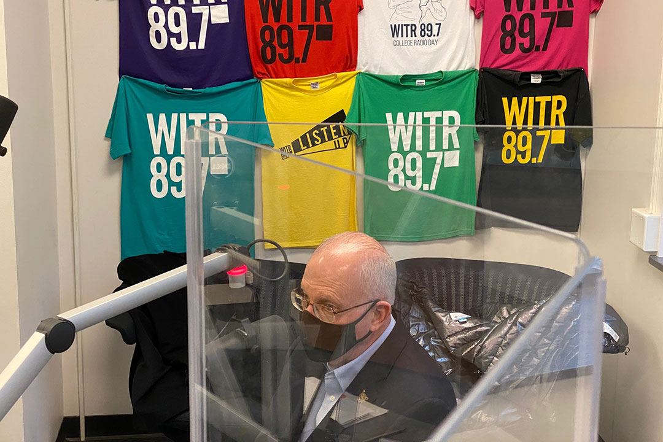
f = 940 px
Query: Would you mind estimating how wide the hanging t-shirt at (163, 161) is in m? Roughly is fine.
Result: 0.6 meters
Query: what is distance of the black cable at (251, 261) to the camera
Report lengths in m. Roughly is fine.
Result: 1.7 meters
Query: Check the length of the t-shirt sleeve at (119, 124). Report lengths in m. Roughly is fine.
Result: 0.3 meters
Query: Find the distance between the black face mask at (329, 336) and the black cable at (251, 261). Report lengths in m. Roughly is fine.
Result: 0.2 meters
